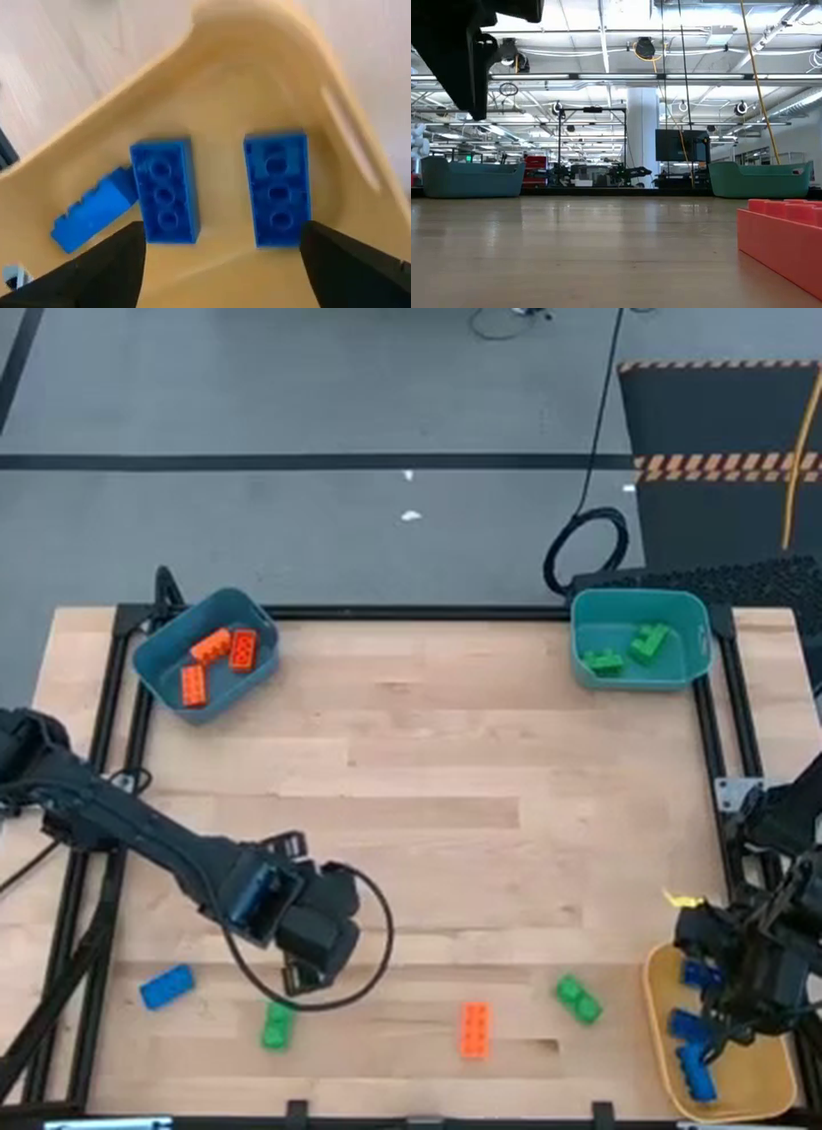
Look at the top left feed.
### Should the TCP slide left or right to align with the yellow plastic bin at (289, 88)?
Right.

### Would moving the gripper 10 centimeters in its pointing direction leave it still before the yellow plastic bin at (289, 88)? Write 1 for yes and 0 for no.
0

